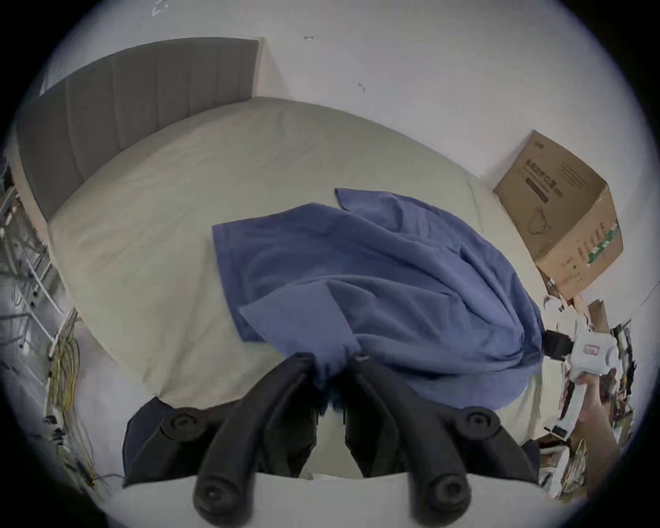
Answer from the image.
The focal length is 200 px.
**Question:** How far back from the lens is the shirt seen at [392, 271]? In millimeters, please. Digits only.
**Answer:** 245

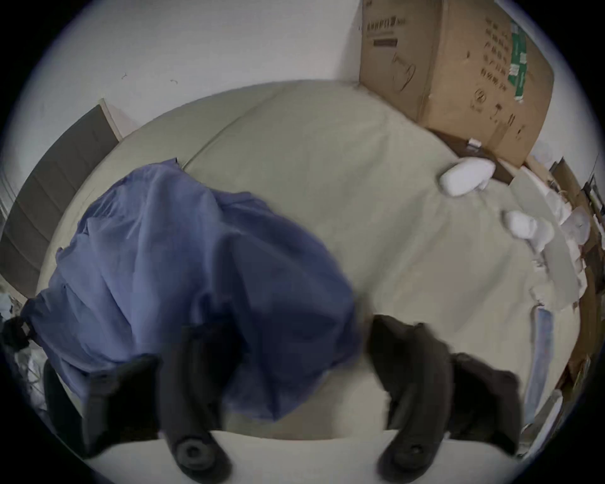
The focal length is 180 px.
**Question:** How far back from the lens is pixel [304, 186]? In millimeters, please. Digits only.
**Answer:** 179

